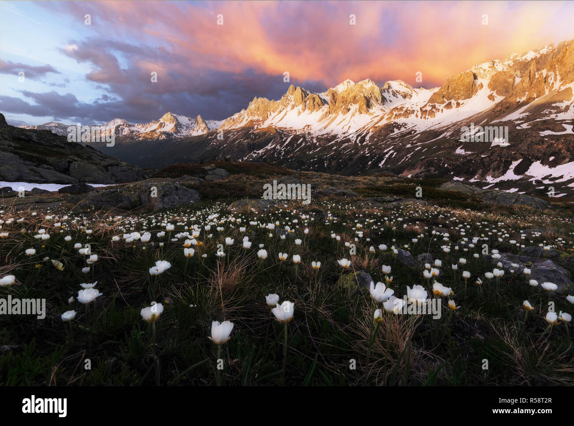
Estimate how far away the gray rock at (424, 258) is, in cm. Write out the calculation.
Edges: (417, 260), (434, 260)
Physical span: about 33.4 cm
Span in pixels = 434 - 417 = 17 px
Focal length: about 230 px
Depth = focal length * physical span / span in pixels = 230 * 33.4 / 17 = 451.9 cm
